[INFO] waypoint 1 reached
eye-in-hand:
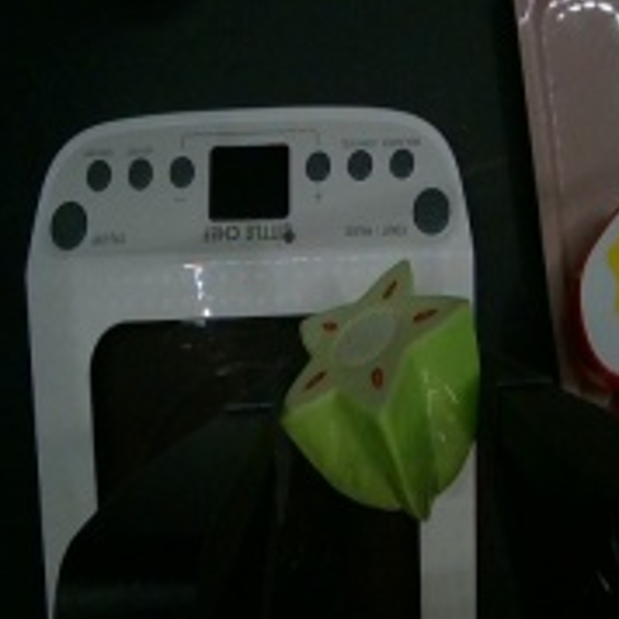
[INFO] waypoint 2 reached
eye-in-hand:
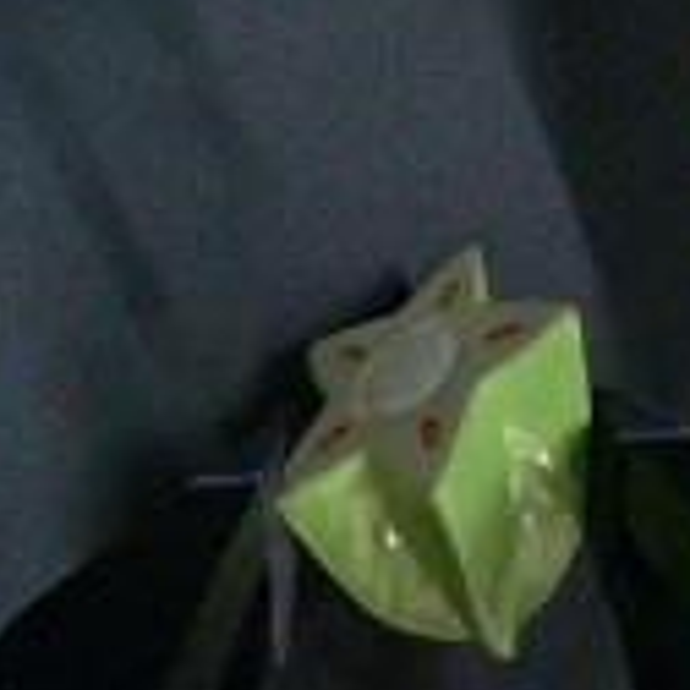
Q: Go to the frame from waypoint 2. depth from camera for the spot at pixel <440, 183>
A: 0.183 m
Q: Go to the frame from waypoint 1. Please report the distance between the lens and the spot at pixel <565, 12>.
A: 0.218 m
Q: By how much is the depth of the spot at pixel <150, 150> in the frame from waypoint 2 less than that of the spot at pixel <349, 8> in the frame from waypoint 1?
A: 0.058 m
